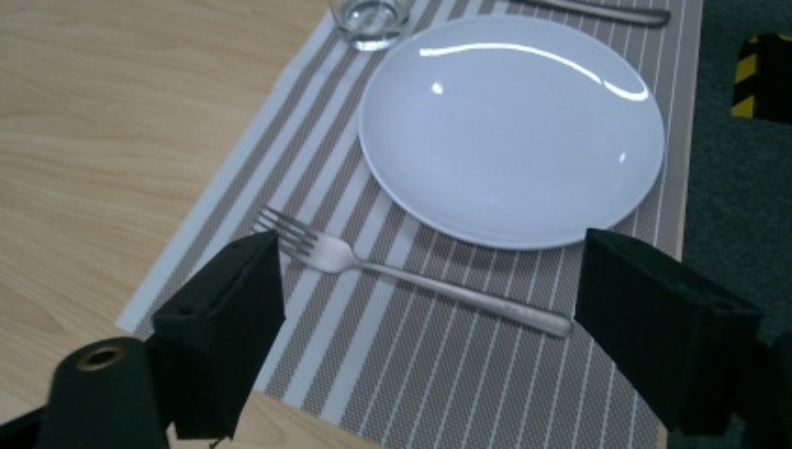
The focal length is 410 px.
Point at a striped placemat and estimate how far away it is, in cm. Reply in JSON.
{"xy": [421, 373], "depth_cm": 22.2}
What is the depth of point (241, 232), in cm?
26.8
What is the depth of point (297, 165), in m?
0.290
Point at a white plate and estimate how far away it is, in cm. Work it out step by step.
Location: (512, 139)
Edge pixels: (361, 132), (662, 132)
Size in the image = 662 − 361 = 301 px
True size ≈ 19.7 cm
Distance = focal length × true size / size in the image = 410 × 19.7 / 301 = 26.8 cm
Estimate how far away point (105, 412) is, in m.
0.050
